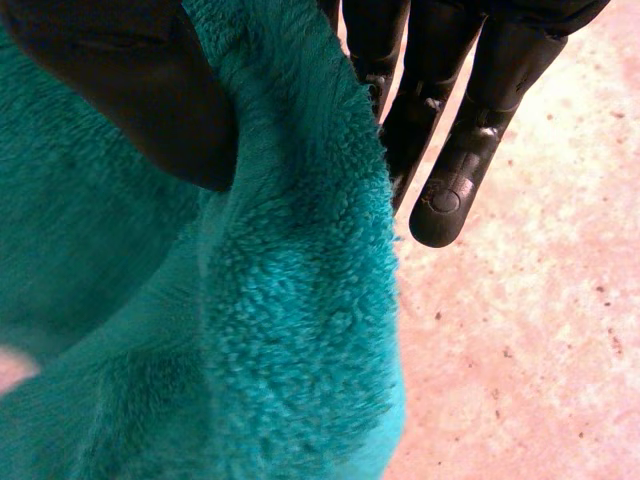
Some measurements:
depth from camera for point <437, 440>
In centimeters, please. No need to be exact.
About 49 centimeters.
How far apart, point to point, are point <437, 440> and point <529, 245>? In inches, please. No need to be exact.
About 12 inches.
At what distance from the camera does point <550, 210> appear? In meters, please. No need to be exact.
About 0.59 meters.
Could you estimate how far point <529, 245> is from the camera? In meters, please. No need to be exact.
About 0.57 meters.
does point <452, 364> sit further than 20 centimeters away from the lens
Yes.
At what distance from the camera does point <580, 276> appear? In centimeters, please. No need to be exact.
About 57 centimeters.
